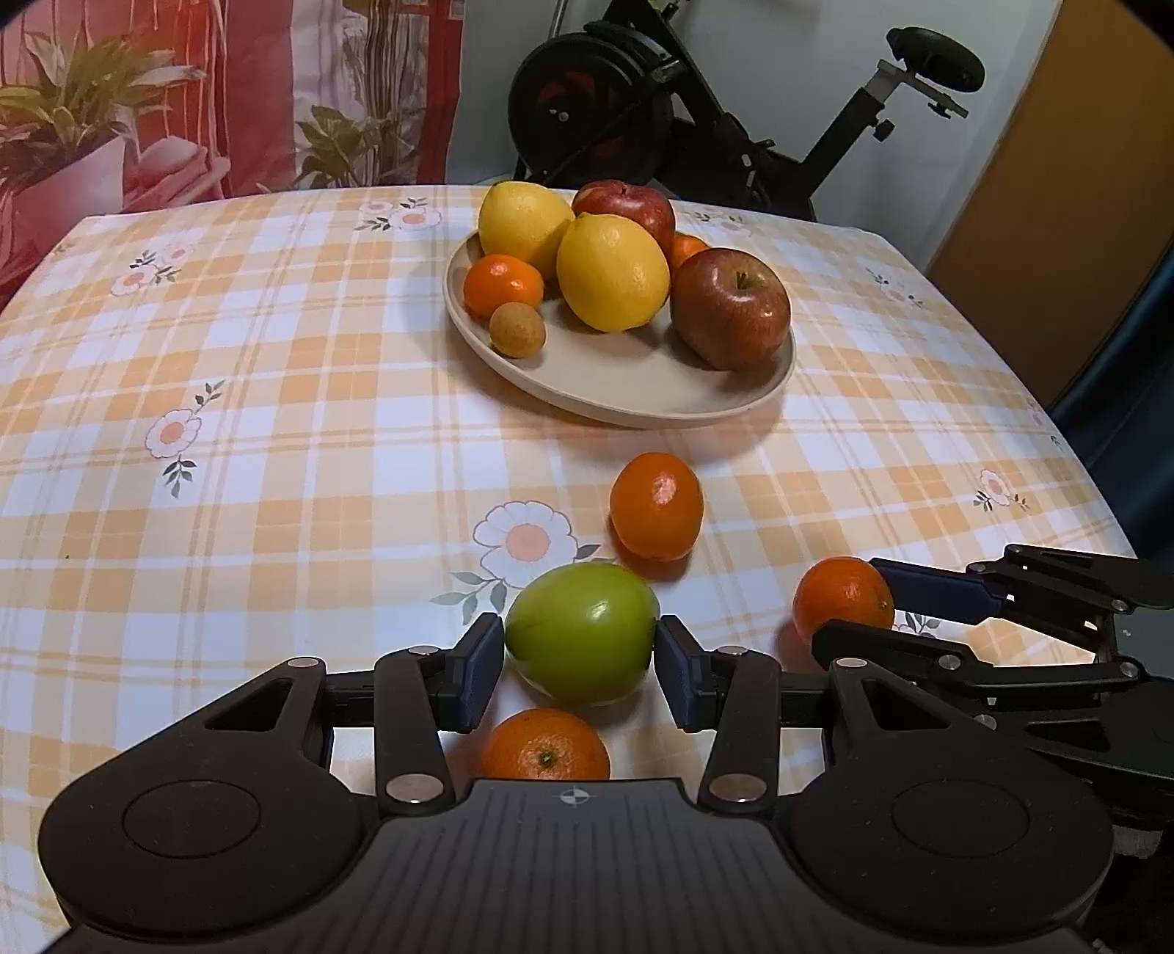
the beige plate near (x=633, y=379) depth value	27.1 cm.
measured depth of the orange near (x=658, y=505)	19.7 cm.
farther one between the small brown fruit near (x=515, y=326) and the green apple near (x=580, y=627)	The small brown fruit.
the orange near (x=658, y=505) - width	3.5 cm.
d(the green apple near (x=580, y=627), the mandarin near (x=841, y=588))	9.3 cm.
